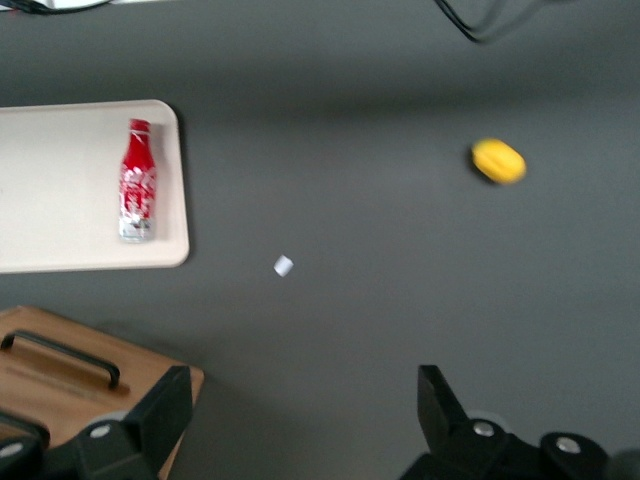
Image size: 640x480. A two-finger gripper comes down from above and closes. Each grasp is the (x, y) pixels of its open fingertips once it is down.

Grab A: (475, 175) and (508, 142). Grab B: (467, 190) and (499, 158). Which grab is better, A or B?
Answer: A

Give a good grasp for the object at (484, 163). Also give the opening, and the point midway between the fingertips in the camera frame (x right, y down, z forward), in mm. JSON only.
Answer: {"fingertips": [[479, 179], [509, 144]], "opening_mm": 73, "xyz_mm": [274, -127, 618]}

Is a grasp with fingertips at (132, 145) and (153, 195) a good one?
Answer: No

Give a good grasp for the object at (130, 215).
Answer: [[117, 183], [165, 195]]

